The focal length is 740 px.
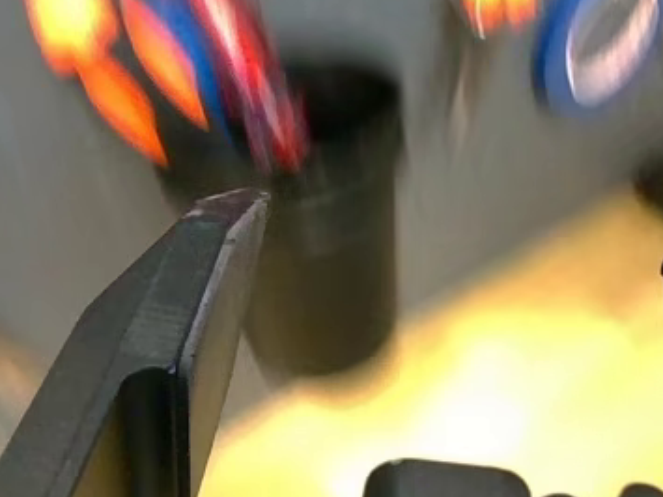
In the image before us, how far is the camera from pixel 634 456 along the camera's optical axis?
46.2 cm

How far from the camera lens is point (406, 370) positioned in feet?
1.698

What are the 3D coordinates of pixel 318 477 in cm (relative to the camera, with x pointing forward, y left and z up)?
(47.4, 0.8, -14.5)

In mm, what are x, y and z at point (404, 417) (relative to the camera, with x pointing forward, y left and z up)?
(494, -49, -113)

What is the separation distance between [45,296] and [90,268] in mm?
21

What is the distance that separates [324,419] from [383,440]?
0.043 m

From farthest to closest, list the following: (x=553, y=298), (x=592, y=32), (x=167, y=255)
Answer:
1. (x=553, y=298)
2. (x=592, y=32)
3. (x=167, y=255)

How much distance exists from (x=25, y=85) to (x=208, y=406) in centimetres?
19.9

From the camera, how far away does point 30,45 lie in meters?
0.249

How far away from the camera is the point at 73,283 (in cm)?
32.7

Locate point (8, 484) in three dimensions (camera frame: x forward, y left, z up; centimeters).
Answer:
(7.0, 2.8, -2.1)

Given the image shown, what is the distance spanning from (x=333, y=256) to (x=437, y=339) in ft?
0.931

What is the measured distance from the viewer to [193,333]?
87 mm

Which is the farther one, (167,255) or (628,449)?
(628,449)

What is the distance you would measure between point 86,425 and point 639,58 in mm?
494

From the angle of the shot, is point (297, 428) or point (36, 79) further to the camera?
point (297, 428)

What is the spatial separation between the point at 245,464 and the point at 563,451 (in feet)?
0.673

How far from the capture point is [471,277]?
559mm

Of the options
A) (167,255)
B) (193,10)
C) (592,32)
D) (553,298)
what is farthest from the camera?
(553,298)

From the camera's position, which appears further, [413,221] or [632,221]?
[632,221]

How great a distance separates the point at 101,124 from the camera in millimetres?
284

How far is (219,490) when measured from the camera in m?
0.475

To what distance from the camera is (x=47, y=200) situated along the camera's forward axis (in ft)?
0.959
